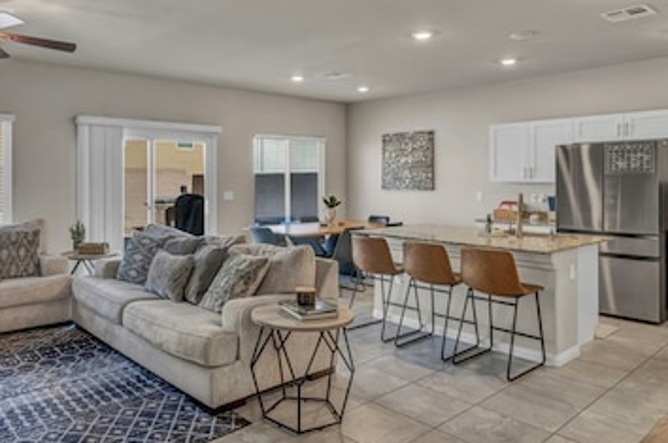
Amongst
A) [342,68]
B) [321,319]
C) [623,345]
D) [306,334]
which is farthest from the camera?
[342,68]

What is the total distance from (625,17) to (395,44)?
1808 millimetres

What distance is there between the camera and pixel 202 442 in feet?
9.73

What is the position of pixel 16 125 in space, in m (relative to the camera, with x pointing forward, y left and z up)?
(5.34, 3.32, 1.00)

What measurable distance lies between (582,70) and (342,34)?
10.6ft

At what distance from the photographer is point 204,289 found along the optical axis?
13.1ft

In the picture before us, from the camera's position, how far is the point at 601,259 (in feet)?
19.3

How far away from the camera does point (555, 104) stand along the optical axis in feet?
22.2

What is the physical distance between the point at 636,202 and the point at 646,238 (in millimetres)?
349

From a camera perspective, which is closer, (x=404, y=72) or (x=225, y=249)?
(x=225, y=249)

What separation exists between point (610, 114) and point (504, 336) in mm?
3070

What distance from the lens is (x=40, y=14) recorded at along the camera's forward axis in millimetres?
3859

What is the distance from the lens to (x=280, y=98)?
799 centimetres

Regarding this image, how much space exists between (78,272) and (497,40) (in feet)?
16.1

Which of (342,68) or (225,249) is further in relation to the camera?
(342,68)

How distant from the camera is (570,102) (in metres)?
6.63

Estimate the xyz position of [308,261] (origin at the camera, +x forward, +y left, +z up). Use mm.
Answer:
(3935, 200, -273)

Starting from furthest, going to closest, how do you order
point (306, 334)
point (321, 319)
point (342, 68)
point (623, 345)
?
point (342, 68) > point (623, 345) > point (306, 334) > point (321, 319)

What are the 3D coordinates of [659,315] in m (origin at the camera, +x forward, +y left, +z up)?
(5.65, -3.05, -0.87)

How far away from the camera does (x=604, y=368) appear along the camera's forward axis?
4.38m

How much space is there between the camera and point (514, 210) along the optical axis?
527 cm

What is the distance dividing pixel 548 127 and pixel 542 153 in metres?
0.31
